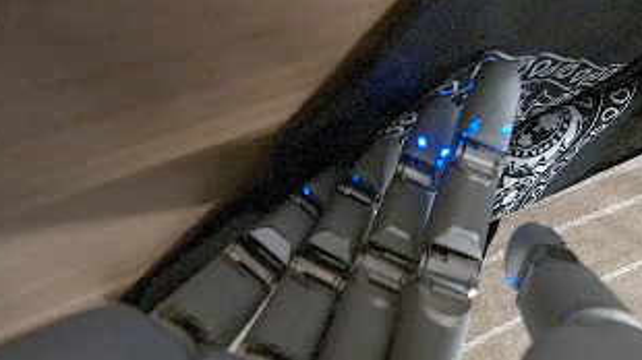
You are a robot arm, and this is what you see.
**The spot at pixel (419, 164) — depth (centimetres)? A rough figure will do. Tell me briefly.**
Looks like 11 cm.

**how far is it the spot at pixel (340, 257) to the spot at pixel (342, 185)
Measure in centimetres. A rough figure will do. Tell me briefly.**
2 cm

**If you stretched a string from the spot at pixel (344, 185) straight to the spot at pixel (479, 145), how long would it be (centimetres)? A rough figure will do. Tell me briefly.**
Somewhere around 3 cm.

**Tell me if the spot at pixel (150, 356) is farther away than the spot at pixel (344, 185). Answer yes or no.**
no

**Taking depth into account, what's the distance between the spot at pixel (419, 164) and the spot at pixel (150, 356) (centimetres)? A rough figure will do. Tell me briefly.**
I'd say 7 cm.

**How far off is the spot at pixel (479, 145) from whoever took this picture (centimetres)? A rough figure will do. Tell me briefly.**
Its depth is about 10 cm.

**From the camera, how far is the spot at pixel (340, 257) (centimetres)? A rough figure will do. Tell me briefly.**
Looks like 10 cm.

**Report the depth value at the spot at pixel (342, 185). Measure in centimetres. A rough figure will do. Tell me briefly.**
Depth: 11 cm.

